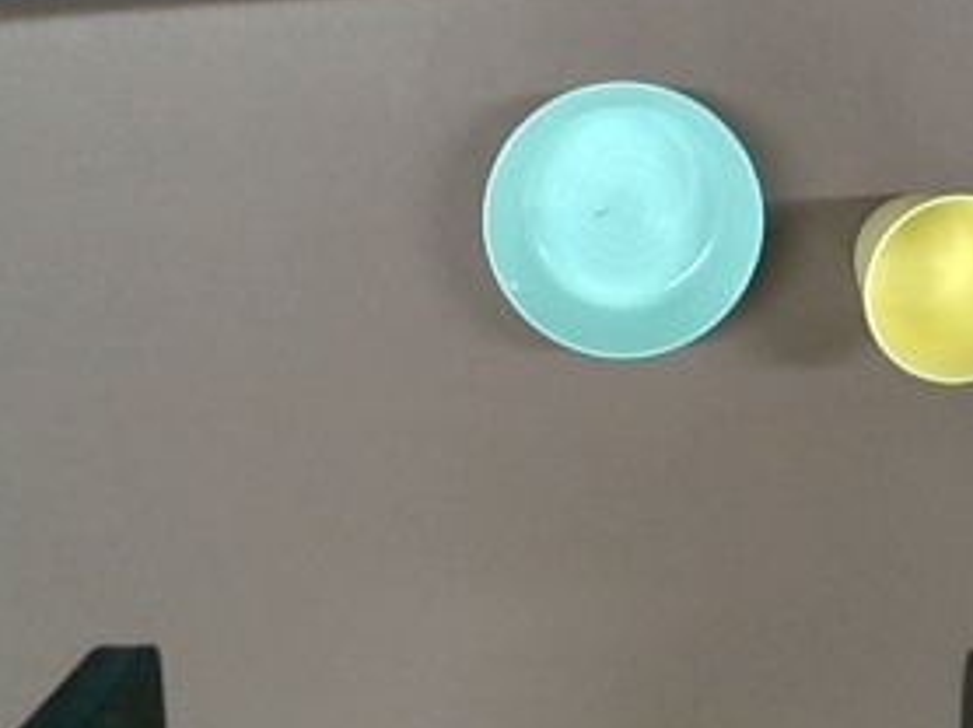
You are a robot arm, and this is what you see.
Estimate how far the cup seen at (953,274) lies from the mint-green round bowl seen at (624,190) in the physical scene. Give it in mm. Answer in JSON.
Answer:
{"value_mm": 153}
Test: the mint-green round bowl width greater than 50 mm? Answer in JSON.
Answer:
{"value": true}
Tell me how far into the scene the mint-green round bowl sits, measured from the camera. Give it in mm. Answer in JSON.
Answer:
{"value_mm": 619}
